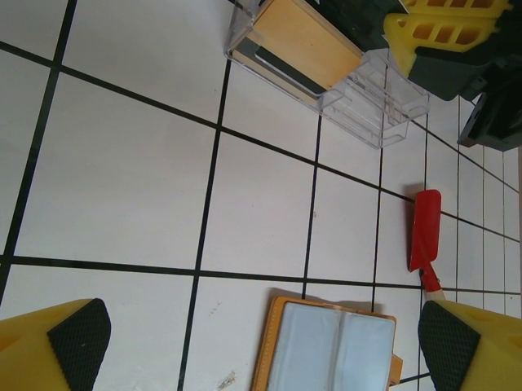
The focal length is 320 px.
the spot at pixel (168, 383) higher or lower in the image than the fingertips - lower
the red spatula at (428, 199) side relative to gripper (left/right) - right
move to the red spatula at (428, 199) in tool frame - 193 mm right; 96 mm down; 264 mm forward
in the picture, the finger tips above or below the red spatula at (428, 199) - below
